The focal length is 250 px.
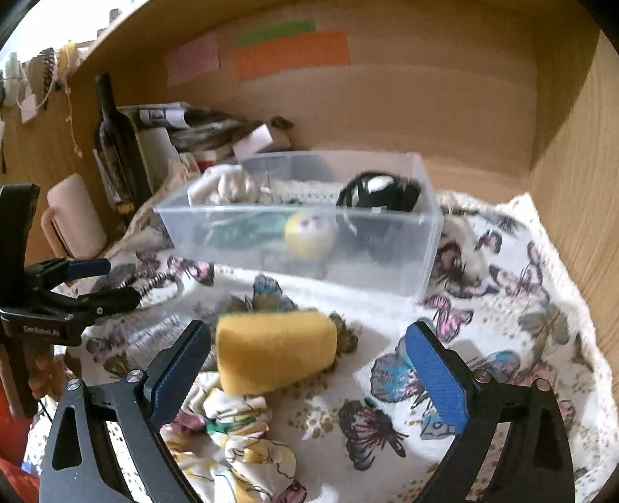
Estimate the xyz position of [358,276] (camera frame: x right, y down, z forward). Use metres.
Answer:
(0.038, 0.019, 0.187)

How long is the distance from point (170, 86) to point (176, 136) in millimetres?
206

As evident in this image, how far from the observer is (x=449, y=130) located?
308mm

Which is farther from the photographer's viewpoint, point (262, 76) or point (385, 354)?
point (262, 76)

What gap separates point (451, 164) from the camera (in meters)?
0.339

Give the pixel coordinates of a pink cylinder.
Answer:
(73, 217)

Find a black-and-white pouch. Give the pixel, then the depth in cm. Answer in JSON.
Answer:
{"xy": [377, 192], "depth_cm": 19.0}

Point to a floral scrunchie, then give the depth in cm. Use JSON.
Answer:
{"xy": [233, 445], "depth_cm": 8.7}

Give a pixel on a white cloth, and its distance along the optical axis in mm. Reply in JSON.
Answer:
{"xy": [229, 184], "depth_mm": 235}

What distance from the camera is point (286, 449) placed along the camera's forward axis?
0.091 metres

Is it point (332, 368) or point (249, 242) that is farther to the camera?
point (249, 242)

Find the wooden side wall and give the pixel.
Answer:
(586, 192)

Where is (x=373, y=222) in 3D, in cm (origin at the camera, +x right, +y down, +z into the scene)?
(4.0, -1.9, 15.4)

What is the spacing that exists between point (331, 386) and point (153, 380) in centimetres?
10.2

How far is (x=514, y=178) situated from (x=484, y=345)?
0.348m

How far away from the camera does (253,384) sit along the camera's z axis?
0.109m

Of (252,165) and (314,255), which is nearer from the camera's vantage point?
(314,255)

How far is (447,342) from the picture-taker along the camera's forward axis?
0.469 feet

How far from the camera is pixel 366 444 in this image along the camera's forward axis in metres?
0.098

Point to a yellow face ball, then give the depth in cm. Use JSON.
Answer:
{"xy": [307, 233], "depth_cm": 17.6}

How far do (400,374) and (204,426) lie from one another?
0.121 metres

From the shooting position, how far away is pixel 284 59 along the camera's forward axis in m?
0.317

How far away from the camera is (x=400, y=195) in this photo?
181mm
